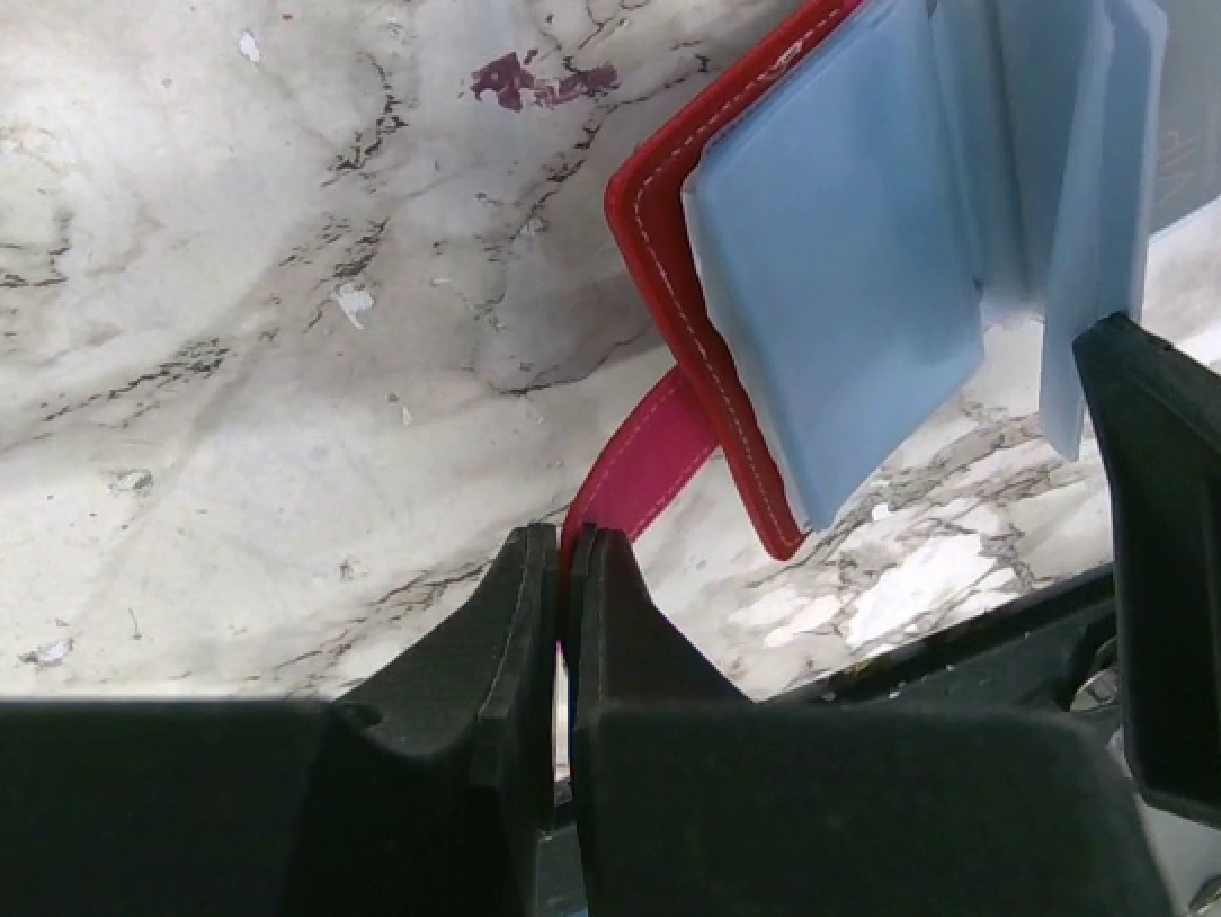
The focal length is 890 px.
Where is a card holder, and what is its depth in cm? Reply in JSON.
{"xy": [938, 179], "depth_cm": 16.1}
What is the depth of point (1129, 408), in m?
0.146
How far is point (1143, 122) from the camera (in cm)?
13.8
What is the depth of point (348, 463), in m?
0.176
